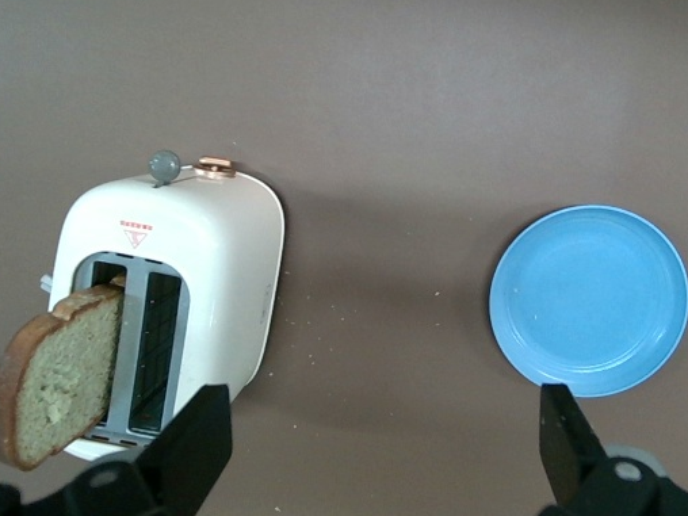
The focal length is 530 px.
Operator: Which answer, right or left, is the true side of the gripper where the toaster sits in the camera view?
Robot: left
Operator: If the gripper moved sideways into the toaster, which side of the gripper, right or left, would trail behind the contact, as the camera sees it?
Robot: right
